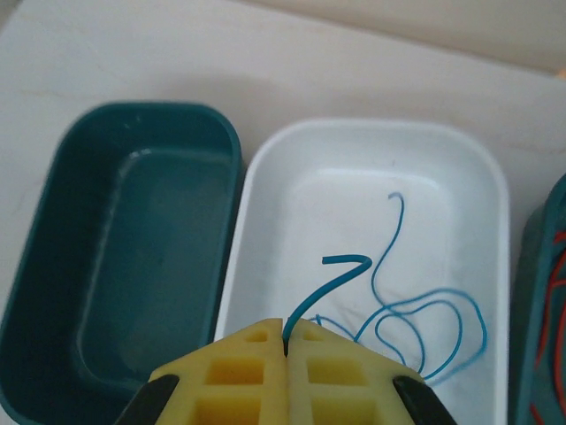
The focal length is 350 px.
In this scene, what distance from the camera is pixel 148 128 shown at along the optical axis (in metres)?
0.30

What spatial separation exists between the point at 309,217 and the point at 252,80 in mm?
151

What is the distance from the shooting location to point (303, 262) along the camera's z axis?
0.28m

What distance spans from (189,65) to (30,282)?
248 millimetres

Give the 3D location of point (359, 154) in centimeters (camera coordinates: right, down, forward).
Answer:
(6.0, -4.5, 26.7)

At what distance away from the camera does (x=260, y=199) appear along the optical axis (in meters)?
0.25

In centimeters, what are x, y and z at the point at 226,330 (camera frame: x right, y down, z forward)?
(-3.5, 7.6, 22.2)

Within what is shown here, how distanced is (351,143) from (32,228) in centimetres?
25.5

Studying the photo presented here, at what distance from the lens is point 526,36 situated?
0.886ft

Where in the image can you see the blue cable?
(347,260)

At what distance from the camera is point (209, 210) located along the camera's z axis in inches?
12.18

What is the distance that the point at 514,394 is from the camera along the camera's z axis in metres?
0.18

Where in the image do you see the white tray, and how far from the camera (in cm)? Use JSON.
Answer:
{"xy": [371, 127], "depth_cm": 23.4}

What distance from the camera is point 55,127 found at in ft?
1.24

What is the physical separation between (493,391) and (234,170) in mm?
200

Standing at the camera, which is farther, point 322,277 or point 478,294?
point 322,277

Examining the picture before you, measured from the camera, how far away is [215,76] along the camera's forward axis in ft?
1.14

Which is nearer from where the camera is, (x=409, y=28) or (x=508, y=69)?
(x=508, y=69)

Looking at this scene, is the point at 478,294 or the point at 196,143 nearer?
the point at 478,294
